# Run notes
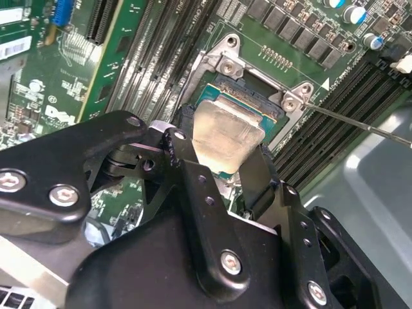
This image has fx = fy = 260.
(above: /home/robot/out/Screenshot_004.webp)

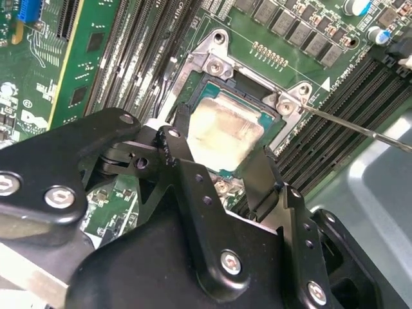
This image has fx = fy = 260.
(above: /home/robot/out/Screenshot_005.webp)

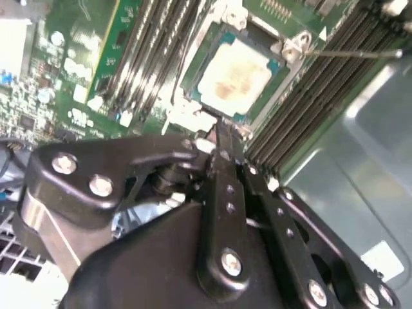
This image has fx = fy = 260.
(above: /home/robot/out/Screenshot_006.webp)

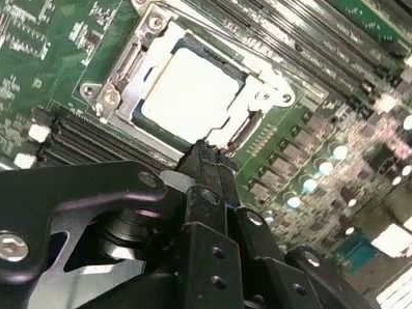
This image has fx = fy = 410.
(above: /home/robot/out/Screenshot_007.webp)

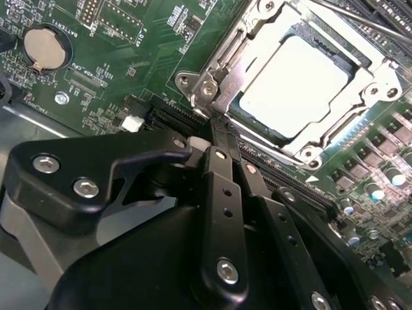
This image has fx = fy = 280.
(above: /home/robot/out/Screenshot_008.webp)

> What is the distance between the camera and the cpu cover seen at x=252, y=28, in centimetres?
approximately 12.6cm
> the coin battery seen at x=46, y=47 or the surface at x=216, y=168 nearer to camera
the surface at x=216, y=168
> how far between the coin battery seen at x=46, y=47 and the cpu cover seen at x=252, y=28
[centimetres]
approximately 9.9cm
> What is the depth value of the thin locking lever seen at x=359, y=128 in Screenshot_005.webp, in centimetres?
approximately 10.7cm
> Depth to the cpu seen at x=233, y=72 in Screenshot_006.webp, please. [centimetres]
approximately 17.9cm
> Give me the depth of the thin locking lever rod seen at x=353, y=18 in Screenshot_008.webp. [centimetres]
approximately 12.6cm
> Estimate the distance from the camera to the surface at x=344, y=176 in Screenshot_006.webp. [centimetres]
approximately 17.7cm
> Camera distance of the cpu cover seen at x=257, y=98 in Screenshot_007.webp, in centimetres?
approximately 22.9cm
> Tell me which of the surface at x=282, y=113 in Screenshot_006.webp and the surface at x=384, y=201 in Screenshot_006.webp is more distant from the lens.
the surface at x=282, y=113 in Screenshot_006.webp
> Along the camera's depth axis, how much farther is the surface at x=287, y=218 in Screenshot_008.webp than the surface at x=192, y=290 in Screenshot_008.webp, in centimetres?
approximately 3.4cm
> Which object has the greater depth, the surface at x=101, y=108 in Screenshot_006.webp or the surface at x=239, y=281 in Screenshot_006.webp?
the surface at x=101, y=108 in Screenshot_006.webp
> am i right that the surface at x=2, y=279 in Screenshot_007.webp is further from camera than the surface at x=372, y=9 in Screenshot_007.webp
no
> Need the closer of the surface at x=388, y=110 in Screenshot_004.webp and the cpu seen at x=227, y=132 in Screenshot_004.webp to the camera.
the cpu seen at x=227, y=132 in Screenshot_004.webp
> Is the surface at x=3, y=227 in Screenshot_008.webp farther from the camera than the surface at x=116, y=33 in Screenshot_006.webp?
no
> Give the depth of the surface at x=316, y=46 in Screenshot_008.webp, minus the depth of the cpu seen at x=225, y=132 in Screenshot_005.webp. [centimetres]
-2.3cm
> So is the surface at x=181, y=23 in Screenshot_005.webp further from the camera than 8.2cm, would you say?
yes
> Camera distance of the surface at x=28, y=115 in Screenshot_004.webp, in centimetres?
approximately 17.1cm
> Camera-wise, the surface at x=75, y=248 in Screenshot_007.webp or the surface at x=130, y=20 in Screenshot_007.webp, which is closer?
the surface at x=75, y=248 in Screenshot_007.webp
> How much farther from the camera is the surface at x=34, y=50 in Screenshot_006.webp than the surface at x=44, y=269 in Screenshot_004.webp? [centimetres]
12.5cm
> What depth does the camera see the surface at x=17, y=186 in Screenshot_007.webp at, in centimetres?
approximately 8.1cm
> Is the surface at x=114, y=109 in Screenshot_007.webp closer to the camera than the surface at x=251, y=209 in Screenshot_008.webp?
no
